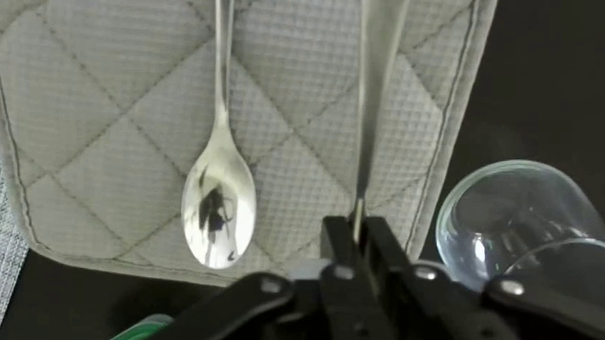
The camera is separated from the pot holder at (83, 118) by 8.7 inches.
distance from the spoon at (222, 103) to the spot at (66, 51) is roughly 2.7 inches
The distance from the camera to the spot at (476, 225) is 13.9 inches.
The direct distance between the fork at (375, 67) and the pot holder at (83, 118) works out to 5.3 inches.
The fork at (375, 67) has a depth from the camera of 6.1 inches.
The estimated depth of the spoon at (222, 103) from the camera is 8.4 inches.
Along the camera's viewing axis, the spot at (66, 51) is 8.3 inches out.
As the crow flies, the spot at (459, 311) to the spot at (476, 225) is 10.2 inches.
